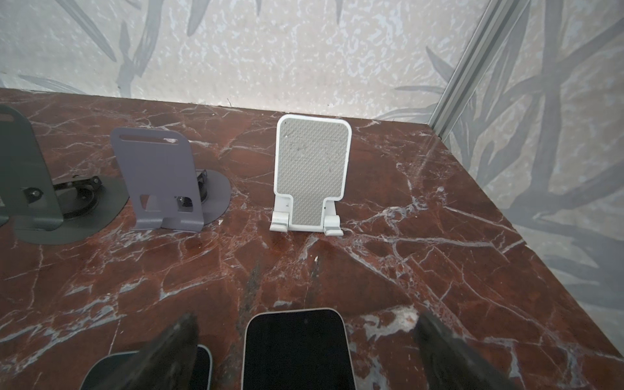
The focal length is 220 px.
(1) What's the real length of the white stand, longest dimension? (Unit: inches) A rough figure will do.
Solution: 4 inches
(2) With the gripper opened to 5.7 inches, will the white stand fit between the fingers? Return a boolean.
Solution: true
